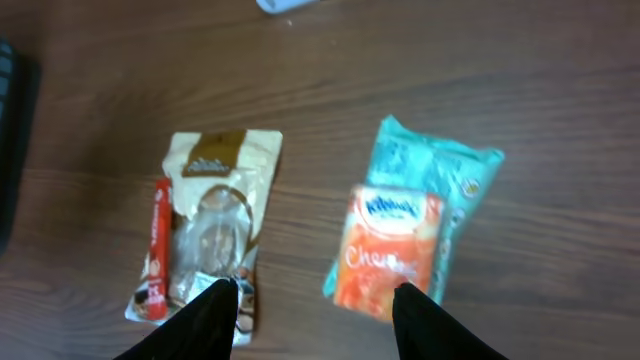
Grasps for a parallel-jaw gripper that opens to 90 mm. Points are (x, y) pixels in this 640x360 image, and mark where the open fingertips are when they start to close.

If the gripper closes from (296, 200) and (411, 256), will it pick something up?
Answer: No

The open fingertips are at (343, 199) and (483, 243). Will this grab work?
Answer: Yes

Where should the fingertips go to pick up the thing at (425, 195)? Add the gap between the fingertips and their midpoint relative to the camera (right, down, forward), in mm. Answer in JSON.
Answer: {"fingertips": [[344, 194], [474, 254]], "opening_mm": 88, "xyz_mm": [56, 28, 206]}

